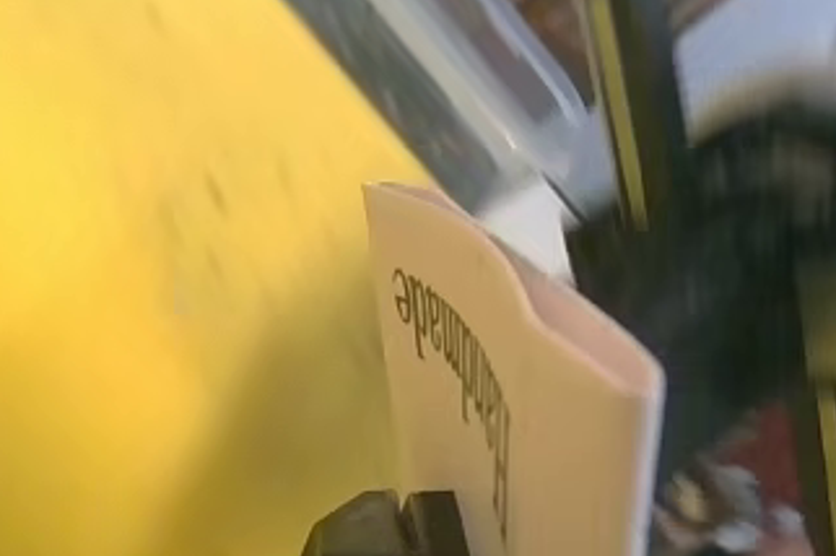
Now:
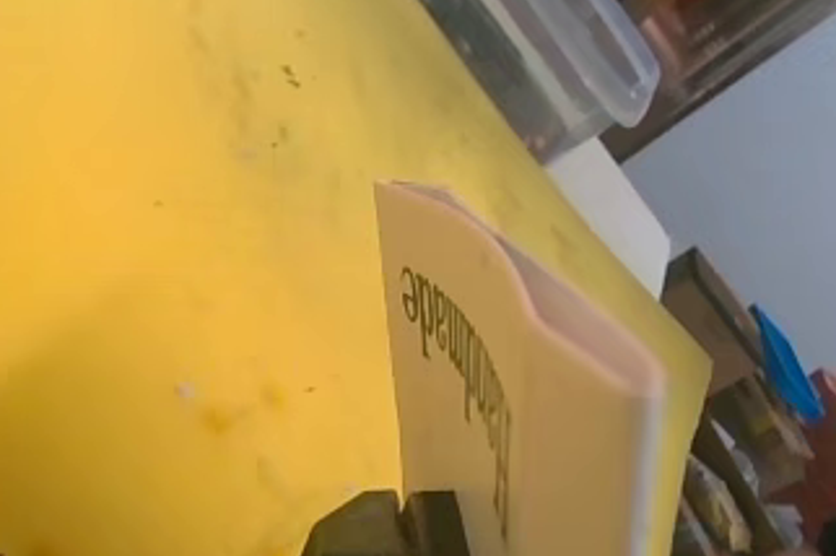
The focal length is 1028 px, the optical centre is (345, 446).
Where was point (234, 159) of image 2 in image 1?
[165, 309]
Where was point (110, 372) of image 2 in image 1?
out of view
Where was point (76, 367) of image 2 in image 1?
out of view
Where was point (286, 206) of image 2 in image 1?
[221, 347]
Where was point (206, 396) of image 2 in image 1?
out of view
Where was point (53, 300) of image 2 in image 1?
out of view
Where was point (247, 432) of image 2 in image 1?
out of view
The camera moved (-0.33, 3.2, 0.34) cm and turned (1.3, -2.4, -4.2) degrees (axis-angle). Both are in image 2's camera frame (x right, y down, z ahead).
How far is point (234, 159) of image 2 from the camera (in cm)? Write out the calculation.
In image 1: (165, 309)
Lens distortion: small
Corrected for the turn = (165, 309) rotated by (-1.3, 2.4, 4.2) degrees = (219, 322)
Shift in y = 322 - 159 = 163 px
Pixels from centre = 322 - 446 = -124 px
Depth = (focal length * move down - pixels from centre * move ahead) / shift = (1028 * 3.2 - (-124) * 0.34) / 163 = (3289.6 - (-42.16)) / 163 = 3331.76 / 163 = 20.4 cm
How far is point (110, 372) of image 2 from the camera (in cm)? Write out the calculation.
In image 1: out of view, so can't triangulate
Estimated depth ~ 14.3 cm
